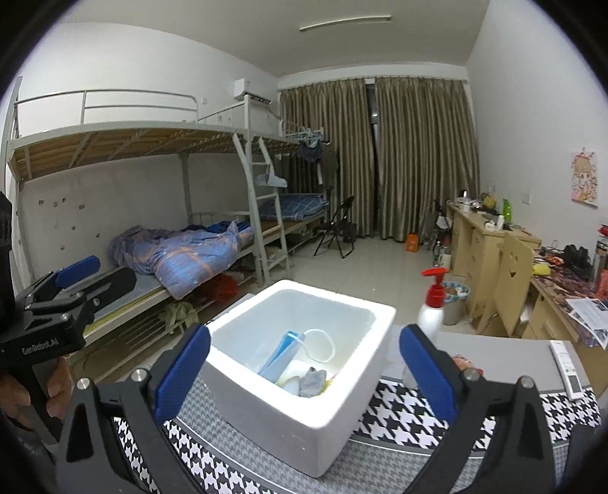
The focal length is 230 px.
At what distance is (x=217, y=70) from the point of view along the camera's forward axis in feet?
7.39

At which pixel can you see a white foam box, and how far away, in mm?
(296, 429), 138 mm

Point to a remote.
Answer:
[566, 366]

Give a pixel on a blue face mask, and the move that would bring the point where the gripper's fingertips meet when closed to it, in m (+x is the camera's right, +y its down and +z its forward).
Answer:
(283, 355), offset (-0.028, 0.085, 0.147)

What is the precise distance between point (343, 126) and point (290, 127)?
941 millimetres

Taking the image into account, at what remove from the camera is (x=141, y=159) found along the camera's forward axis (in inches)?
68.08

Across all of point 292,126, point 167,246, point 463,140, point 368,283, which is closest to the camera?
point 167,246

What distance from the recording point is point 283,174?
398.7 cm

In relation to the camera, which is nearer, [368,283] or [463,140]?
[368,283]

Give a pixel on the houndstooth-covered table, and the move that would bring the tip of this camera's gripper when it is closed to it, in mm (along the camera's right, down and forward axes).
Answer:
(399, 410), offset (139, 187, 141)

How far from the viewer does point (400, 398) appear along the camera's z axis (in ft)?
0.95

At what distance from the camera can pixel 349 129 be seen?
3289 millimetres

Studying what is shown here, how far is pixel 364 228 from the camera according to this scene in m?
3.76

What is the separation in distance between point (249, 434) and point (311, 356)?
15.5cm

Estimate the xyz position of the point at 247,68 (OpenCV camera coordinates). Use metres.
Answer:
(-0.920, -3.052, 2.707)

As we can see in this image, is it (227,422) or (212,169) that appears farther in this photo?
(212,169)

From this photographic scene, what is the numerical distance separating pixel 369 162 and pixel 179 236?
2980mm

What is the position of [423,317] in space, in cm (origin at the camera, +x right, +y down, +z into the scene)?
(15.9, 7.8, 27.6)

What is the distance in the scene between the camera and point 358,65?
9.178 feet

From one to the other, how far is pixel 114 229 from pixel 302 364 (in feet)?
7.20

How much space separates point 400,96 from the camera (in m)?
2.73

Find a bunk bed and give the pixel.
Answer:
(258, 215)
